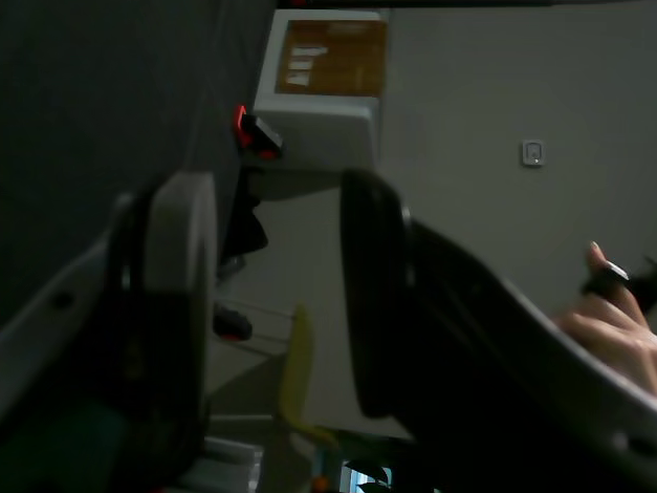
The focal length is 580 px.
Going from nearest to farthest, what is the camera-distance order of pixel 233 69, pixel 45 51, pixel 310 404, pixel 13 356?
pixel 13 356 → pixel 45 51 → pixel 233 69 → pixel 310 404

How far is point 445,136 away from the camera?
2.465 metres

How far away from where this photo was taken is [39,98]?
0.294 metres

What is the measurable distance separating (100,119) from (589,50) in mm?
2698

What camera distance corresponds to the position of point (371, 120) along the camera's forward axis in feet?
7.111

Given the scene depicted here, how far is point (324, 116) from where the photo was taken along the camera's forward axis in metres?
2.162

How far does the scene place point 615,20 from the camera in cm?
265.5

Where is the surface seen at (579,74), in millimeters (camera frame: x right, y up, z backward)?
(1078, 747, -2552)

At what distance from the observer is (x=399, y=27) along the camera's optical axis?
8.773ft

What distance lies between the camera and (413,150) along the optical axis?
2456 millimetres

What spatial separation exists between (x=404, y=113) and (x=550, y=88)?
627mm

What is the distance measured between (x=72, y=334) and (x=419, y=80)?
104.37 inches

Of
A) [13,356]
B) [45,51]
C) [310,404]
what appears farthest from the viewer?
[310,404]

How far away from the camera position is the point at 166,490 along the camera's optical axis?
56.2 cm

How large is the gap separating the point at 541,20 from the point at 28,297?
281.8cm

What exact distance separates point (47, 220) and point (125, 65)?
0.442 ft

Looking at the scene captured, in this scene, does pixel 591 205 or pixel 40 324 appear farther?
pixel 591 205

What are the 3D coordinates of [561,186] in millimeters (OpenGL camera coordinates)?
(914, 246, -2372)

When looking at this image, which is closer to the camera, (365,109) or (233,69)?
(233,69)

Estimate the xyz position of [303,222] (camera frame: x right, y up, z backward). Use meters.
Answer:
(-0.114, 0.104, -2.452)

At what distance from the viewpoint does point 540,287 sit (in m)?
2.234

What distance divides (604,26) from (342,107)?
136.4 cm

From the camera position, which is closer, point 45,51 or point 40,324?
point 40,324
